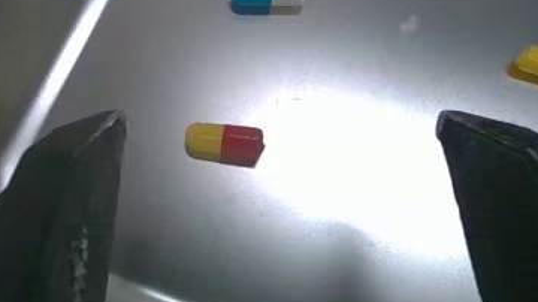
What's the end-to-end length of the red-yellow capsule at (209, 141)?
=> 18 mm
